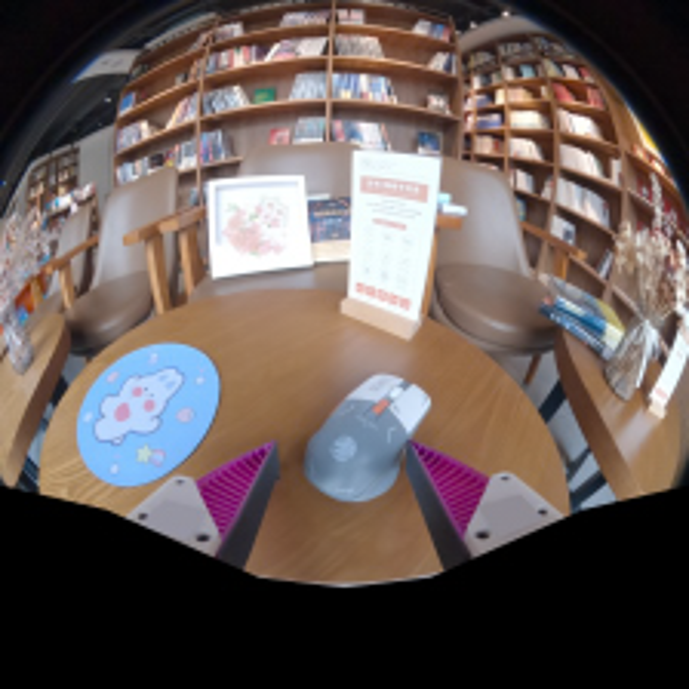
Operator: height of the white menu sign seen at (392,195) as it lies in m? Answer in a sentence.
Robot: It stands 0.206 m high.
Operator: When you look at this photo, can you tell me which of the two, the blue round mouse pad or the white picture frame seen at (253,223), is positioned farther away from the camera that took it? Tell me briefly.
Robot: The white picture frame, by depth.
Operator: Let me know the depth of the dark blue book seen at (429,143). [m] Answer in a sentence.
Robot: I'd say 1.398 m.
